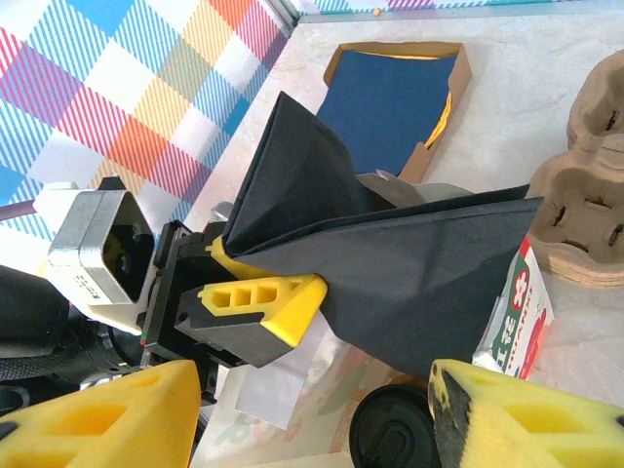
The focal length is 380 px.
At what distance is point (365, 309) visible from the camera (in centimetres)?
21.0

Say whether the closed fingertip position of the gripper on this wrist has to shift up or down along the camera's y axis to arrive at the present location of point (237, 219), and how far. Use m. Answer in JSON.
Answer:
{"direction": "up", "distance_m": 0.042}

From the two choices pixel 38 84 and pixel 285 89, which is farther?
pixel 285 89

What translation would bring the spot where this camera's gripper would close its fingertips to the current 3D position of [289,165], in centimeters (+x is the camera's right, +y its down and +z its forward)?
(-1.0, -6.6, 7.5)

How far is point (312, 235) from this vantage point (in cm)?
16.0

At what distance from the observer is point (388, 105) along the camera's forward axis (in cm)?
54.2

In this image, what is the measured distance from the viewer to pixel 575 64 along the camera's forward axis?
45.6 cm

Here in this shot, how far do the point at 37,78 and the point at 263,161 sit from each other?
23.76 inches

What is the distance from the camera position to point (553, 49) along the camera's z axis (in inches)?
18.83

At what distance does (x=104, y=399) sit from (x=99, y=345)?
7.12 inches

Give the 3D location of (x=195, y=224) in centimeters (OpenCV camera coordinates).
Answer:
(-21.5, -2.0, 73.5)

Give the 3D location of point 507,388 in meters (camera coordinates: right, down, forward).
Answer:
(0.039, 0.030, 0.073)

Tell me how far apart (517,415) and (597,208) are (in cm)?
36.6

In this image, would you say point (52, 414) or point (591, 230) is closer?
point (52, 414)

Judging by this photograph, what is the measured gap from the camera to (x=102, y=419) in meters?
0.071

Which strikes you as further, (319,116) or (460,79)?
(319,116)

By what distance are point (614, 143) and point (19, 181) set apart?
30.20 inches

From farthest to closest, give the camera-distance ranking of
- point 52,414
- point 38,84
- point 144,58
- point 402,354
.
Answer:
point 144,58, point 38,84, point 402,354, point 52,414

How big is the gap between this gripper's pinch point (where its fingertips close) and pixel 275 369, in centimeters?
14.9

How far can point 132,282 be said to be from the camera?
0.603ft

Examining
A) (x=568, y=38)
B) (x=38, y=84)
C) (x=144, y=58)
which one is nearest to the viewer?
(x=568, y=38)

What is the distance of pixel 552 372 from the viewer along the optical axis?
361 millimetres

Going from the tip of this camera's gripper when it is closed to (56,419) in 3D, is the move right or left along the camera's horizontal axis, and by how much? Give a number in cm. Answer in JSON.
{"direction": "left", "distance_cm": 4.5}

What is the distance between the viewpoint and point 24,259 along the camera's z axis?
639 mm

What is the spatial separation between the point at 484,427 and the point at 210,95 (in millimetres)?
823

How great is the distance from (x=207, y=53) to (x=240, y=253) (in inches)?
28.03

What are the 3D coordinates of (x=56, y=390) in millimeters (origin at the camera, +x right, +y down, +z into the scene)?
(-169, 104, 254)
